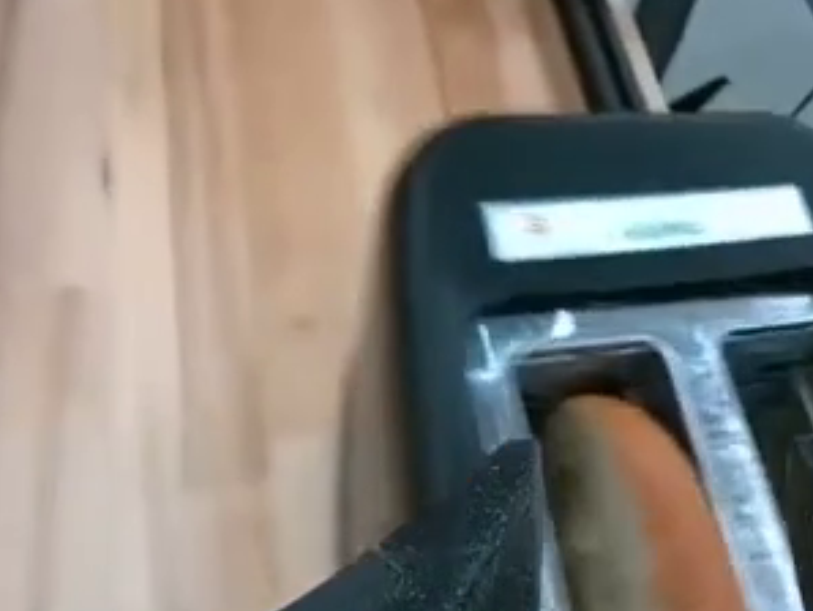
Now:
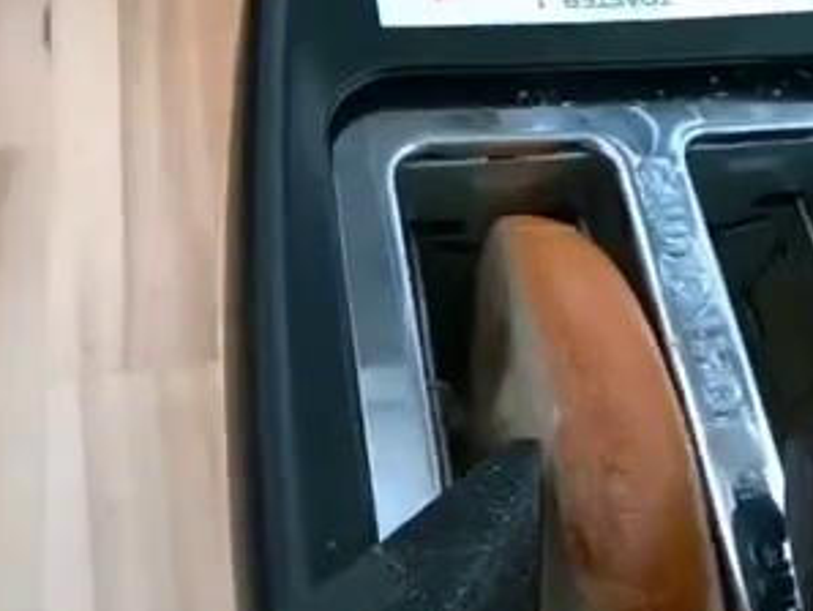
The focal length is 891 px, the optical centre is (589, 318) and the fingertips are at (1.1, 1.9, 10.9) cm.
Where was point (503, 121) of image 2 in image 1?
[584, 326]
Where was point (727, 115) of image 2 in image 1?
[745, 315]
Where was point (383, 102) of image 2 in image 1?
[495, 314]
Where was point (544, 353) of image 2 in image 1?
[614, 497]
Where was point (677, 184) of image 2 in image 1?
[715, 370]
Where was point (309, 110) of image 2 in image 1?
[447, 326]
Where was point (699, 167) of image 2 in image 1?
[728, 355]
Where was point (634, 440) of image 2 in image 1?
[687, 563]
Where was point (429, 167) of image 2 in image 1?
[533, 363]
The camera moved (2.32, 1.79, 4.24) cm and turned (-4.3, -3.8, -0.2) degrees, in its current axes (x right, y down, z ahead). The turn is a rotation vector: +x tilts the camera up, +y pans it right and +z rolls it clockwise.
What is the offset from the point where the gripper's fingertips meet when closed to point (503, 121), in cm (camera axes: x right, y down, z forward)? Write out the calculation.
In image 1: (584, 326)
Lens distortion: small
Corrected for the turn = (584, 326) rotated by (4.3, 3.8, 0.2) degrees = (643, 259)
Disparity in x = 643 - 503 = 140 px
Pixels from centre = 643 - 589 = 54 px
Depth = (focal length * move right - pixels from centre * move ahead) / disparity = (891 * 2.32 - 54 * 4.24) / 140 = (2067.12 - 228.96) / 140 = 1838.16 / 140 = 13.1 cm
Right of the camera = (x - centre x) * depth / focal length = (503 - 589) * 13.1 / 891 = -1.3 cm
Down from the camera = (y - centre y) * depth / focal length = (121 - 318) * 13.1 / 891 = -2.9 cm
Offset = (right, down, depth) - fingertips = (-1.3, -2.9, 13.1) - (1.1, 1.9, 10.9) = (-2.4, -4.8, 2.2) cm
Between the fingers? no
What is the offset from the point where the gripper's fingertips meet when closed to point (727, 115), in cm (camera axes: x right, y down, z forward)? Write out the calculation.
In image 1: (745, 315)
Lens distortion: small
Corrected for the turn = (745, 315) rotated by (4.3, 3.8, 0.2) degrees = (807, 248)
Disparity in y = 248 - 115 = 133 px
Pixels from centre = 248 - 318 = -70 px
Depth = (focal length * move down - pixels from centre * move ahead) / disparity = (891 * 1.79 - (-70) * 4.24) / 133 = (1594.89 - (-296.8)) / 133 = 1891.69 / 133 = 14.2 cm
Right of the camera = (x - centre x) * depth / focal length = (727 - 589) * 14.2 / 891 = 2.2 cm
Down from the camera = (y - centre y) * depth / focal length = (115 - 318) * 14.2 / 891 = -3.2 cm
Offset = (right, down, depth) - fingertips = (2.2, -3.2, 14.2) - (1.1, 1.9, 10.9) = (1.1, -5.1, 3.3) cm
Between the fingers? no
